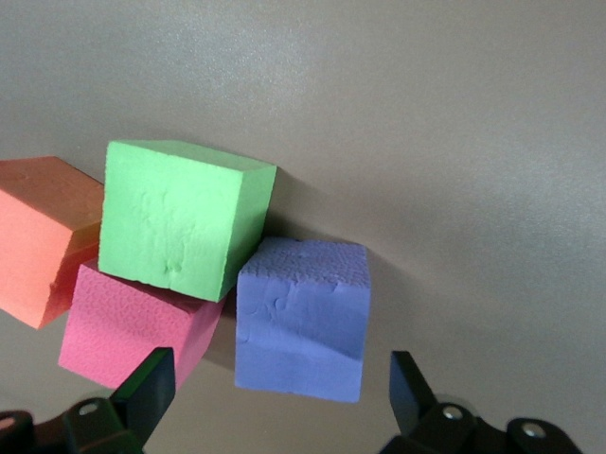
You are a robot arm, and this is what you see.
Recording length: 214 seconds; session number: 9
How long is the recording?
The recording is 214 seconds long.
What's the camera's distance to pixel (535, 389)? No need to be exact.
22 cm
Camera distance of the orange cube @ (42, 237)? No need to be exact.
17 cm
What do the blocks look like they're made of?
Some kind of foam
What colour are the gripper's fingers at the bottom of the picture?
The gripper's fingers are black.
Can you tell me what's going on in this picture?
Four colourful blocks in orange, green, pink and blue-purple sit close together on a plain grey surface, with two gripper fingers reaching in from the bottom.
How far off is pixel (13, 209) from whoever took this picture? No need to be exact.
17 cm
What's the camera depth reading for the purple cube @ (303, 321)? No need to be exact.
16 cm
